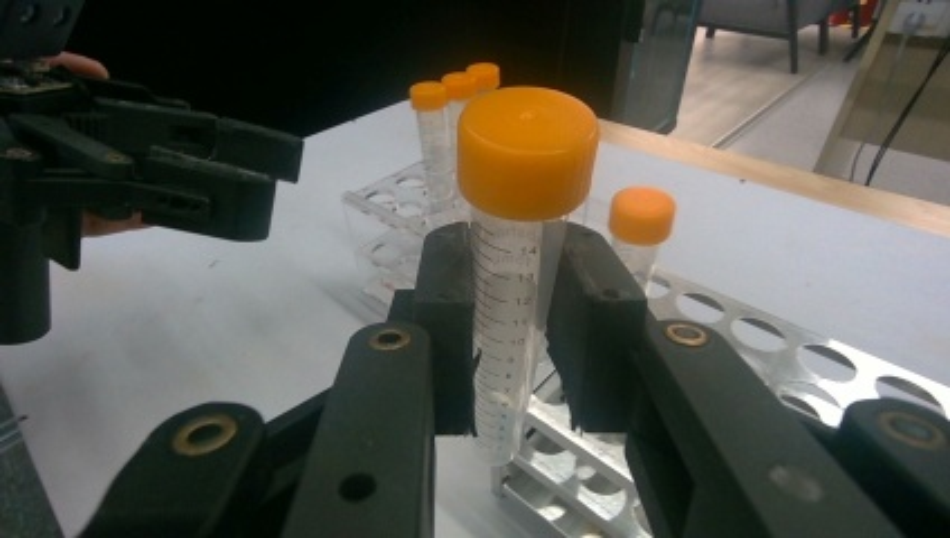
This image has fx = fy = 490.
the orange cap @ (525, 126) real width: 1.8cm
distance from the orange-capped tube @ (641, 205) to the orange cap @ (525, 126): 10.9cm
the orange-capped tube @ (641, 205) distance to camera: 15.9cm
